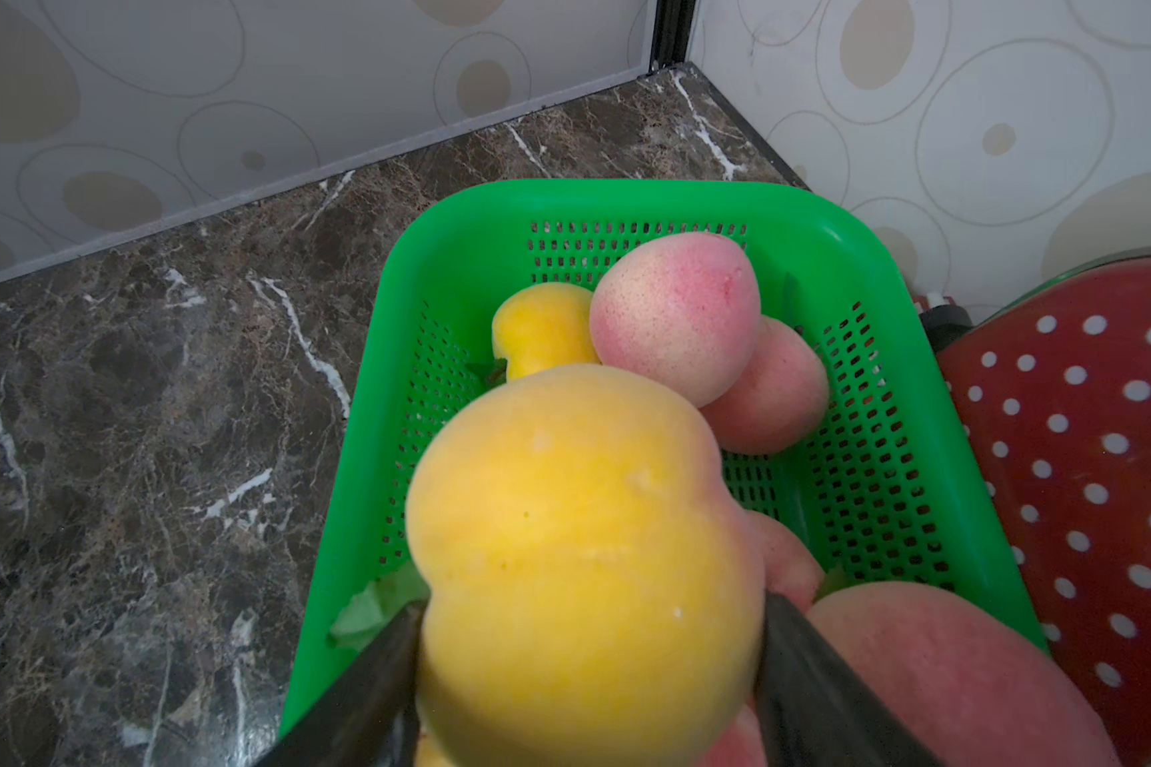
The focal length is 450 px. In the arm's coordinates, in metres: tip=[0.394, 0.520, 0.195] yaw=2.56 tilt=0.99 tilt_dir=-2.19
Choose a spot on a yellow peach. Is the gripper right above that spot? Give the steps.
Yellow peach: pixel (582, 556)
Going straight down, the gripper lands at: (597, 619)
Offset right in the picture ≈ -0.004 m
Offset up in the picture ≈ 0.007 m
Picture right, in the arm's axes = (cos(yaw), sin(yaw)) = (cos(2.56), sin(2.56)) = (-0.836, 0.549)
Picture up, in the arm's axes = (-sin(yaw), cos(yaw)) = (-0.549, -0.836)
Move = offset right × picture right + offset up × picture up = -0.004 × (-0.836, 0.549) + 0.007 × (-0.549, -0.836) = (0.000, -0.008) m
Goal = tip + move = (0.394, 0.520) + (0.000, -0.008) = (0.394, 0.512) m
Length of the move = √(0.000² + (-0.008)²) = 0.008 m
Lined up (within 0.02 m)? 0.008 < 0.02, so yes
